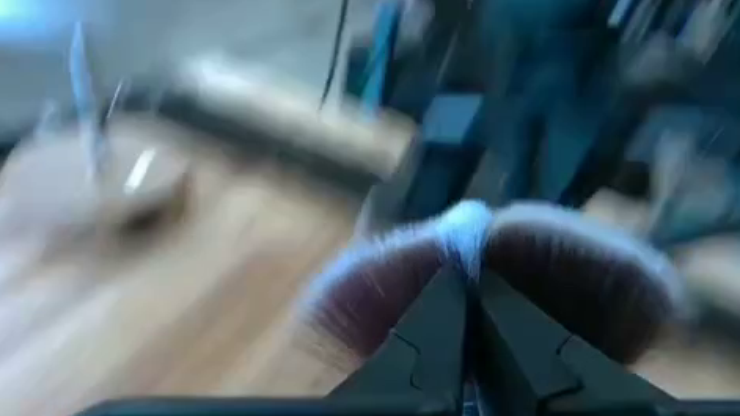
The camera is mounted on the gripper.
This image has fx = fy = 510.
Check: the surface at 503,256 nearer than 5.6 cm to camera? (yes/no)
no

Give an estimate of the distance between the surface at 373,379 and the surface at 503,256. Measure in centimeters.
5.2 cm

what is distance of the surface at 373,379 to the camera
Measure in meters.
0.062 m

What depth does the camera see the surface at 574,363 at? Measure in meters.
0.064 m

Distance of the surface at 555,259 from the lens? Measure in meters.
0.104 m

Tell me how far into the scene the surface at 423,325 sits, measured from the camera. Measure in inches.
3.0 in

